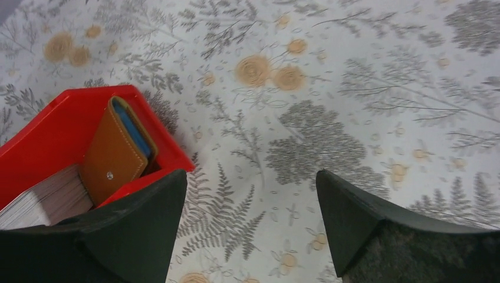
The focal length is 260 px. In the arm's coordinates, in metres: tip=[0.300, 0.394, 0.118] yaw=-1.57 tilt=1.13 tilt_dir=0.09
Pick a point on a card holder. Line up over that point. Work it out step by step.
Card holder: pixel (122, 151)
Going straight down, the gripper lands at: (273, 189)
Offset right in the picture ~ -0.125 m
Offset up in the picture ~ 0.031 m
Picture right, in the arm's axes = (cos(yaw), sin(yaw)) = (cos(-1.57), sin(-1.57)) = (0.001, -1.000)
Picture up, in the arm's axes = (-sin(yaw), cos(yaw)) = (1.000, 0.001)
Move = offset right * picture right + offset up * picture up = -0.125 * (0.001, -1.000) + 0.031 * (1.000, 0.001) = (0.031, 0.125) m
New position = tip + move = (0.300, 0.394) + (0.031, 0.125) = (0.331, 0.519) m
Distance to move = sqrt(0.031**2 + 0.125**2) = 0.129 m
Lined up to begin with (within 0.02 m)? 0.129 >= 0.02, so no
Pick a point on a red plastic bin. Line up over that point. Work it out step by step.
Red plastic bin: pixel (49, 145)
Going straight down, the gripper lands at: (273, 189)
Offset right in the picture ~ -0.205 m
Offset up in the picture ~ 0.040 m
Picture right, in the arm's axes = (cos(yaw), sin(yaw)) = (cos(-1.57), sin(-1.57)) = (0.001, -1.000)
Picture up, in the arm's axes = (-sin(yaw), cos(yaw)) = (1.000, 0.001)
Move = offset right * picture right + offset up * picture up = -0.205 * (0.001, -1.000) + 0.040 * (1.000, 0.001) = (0.040, 0.205) m
New position = tip + move = (0.300, 0.394) + (0.040, 0.205) = (0.340, 0.599) m
Distance to move = sqrt(0.040**2 + 0.205**2) = 0.209 m
Lined up to begin with (within 0.02 m)? 0.209 >= 0.02, so no
